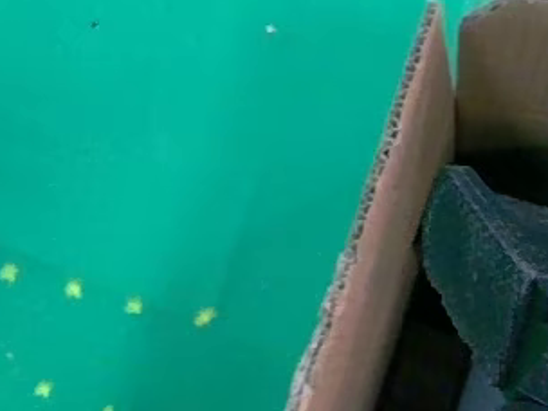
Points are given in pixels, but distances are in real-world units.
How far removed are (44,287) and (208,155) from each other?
0.522 ft

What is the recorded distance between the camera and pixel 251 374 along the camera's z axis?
0.537 m

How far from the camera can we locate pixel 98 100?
582mm

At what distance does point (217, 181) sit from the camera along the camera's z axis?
55.5 centimetres

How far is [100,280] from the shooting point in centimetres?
56.7

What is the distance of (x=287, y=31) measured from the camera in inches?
21.76

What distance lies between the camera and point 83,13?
590 mm

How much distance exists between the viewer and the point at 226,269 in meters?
0.548

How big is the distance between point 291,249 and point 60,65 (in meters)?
0.229

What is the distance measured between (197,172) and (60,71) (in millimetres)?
141

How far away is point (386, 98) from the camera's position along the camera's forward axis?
53.6 centimetres

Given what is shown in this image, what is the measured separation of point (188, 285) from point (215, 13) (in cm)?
19.7

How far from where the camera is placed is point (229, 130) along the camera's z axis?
1.826 feet

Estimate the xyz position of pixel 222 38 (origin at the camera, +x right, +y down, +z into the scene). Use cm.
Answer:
(-3.8, -12.0, 56.3)

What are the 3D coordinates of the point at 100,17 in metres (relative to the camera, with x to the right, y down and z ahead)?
(-0.134, -0.145, 0.587)

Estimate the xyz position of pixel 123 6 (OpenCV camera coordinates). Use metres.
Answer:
(-0.115, -0.152, 0.583)
